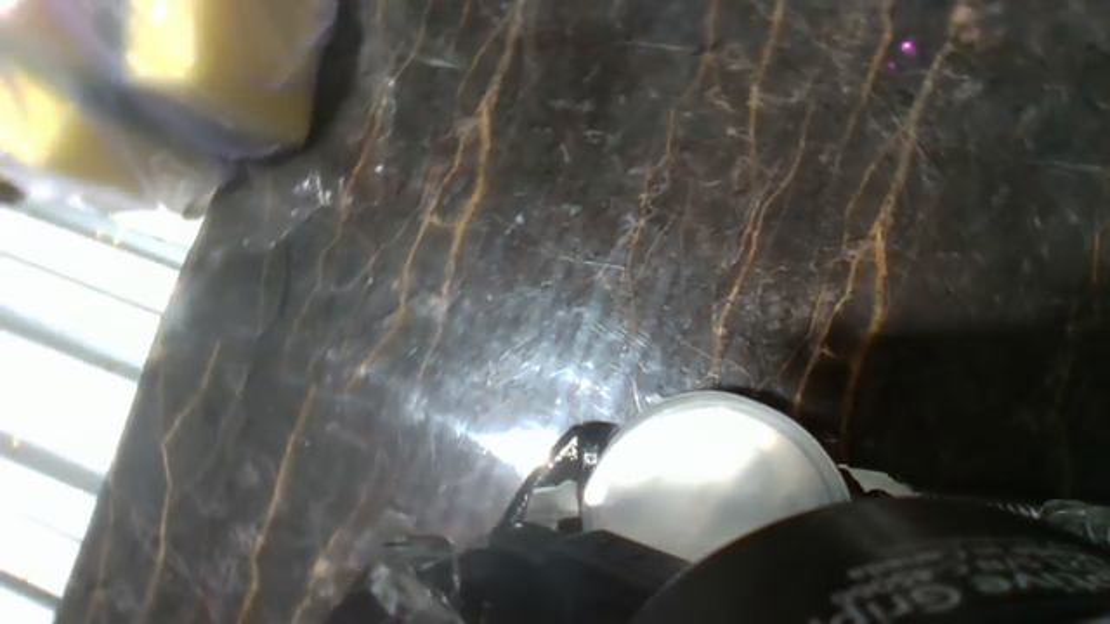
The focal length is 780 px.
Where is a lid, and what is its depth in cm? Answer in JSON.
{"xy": [715, 468], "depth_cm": 19.4}
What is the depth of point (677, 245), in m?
0.278
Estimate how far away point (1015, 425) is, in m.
0.257
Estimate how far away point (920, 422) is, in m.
0.261
